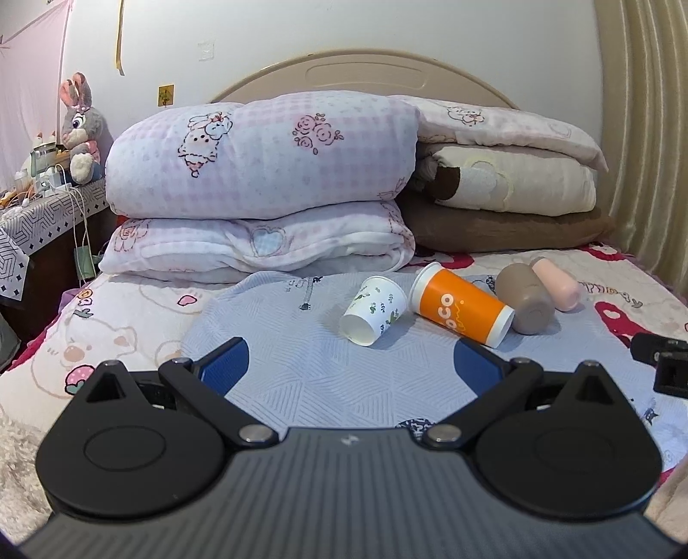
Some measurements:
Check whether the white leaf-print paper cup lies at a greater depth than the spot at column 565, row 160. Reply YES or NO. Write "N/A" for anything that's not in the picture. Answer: NO
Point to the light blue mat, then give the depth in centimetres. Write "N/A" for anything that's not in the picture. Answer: column 300, row 366, 36.4 centimetres
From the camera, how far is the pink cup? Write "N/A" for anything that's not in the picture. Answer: 45.7 centimetres
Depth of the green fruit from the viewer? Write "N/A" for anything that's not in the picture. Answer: N/A
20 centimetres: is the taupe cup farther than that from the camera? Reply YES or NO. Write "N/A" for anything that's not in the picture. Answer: YES
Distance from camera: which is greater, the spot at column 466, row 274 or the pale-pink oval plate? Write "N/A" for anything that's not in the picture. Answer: N/A
